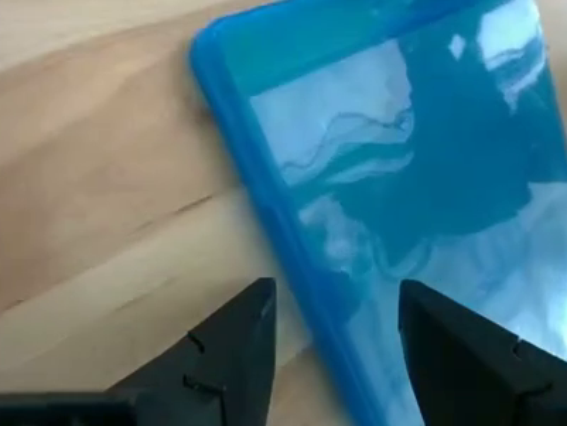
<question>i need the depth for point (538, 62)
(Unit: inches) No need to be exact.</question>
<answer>Looks like 7 inches.</answer>
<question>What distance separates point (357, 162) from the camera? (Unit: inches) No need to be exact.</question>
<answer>5 inches from the camera.</answer>
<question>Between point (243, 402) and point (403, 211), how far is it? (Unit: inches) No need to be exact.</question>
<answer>It comes to 3 inches.</answer>
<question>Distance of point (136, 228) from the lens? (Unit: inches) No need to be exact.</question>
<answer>Estimated at 4 inches.</answer>
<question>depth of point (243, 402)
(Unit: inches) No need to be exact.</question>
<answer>Roughly 3 inches.</answer>
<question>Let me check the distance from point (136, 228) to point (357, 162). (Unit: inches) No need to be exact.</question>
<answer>Looks like 2 inches.</answer>
